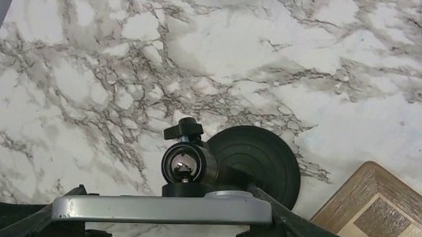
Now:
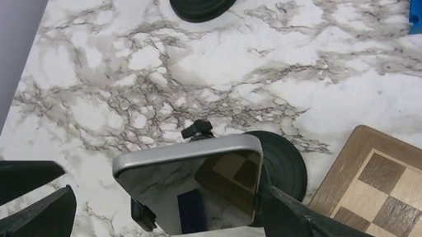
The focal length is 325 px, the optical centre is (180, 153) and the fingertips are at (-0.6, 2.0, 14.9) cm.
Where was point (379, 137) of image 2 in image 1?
[388, 180]
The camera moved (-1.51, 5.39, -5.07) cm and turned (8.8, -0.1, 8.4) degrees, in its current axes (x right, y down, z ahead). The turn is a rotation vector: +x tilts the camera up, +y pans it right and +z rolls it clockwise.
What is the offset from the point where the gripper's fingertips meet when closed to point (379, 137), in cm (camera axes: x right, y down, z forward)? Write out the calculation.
Match in image 1: (388, 180)
Lens distortion: small
Corrected for the turn = (388, 180) rotated by (-8.8, 0.1, -8.4) degrees = (398, 199)
Parallax in y = 199 − 137 = 62 px
Pixels from centre = 199 − 153 = 46 px
Depth = (focal length × move down − pixels from centre × move ahead) ÷ parallax = (325 × 5.39 − 46 × (-5.07)) ÷ 62 = (1751.75 − (-233.22)) ÷ 62 = 1984.97 ÷ 62 = 32.0 cm
Right of the camera ≈ 19.9 cm
Down from the camera ≈ -1.6 cm
From the fingertips = (right, down, depth) − fingertips = (19.9, -1.6, 32.0) − (-0.6, 2.0, 14.9) = (20.5, -3.6, 17.1) cm
Would the fingertips close on that exact spot? no
